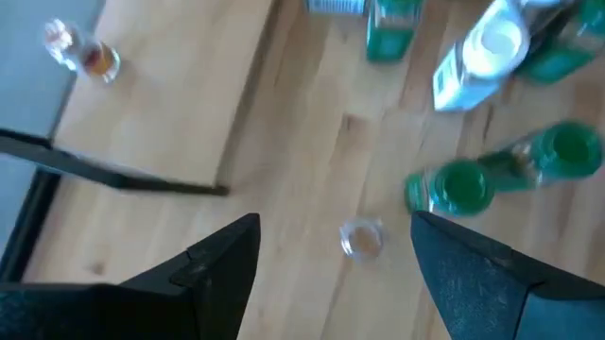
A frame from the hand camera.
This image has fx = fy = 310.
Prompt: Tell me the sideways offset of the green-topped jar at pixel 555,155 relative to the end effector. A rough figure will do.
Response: 18 cm right

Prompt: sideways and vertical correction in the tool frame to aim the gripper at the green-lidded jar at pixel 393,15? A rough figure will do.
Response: 7 cm right, 9 cm up

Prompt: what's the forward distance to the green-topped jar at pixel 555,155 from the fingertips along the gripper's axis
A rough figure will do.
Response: around 12 cm

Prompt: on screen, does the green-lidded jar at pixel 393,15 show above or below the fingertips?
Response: above

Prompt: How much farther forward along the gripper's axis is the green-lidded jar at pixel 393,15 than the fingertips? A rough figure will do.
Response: around 20 cm

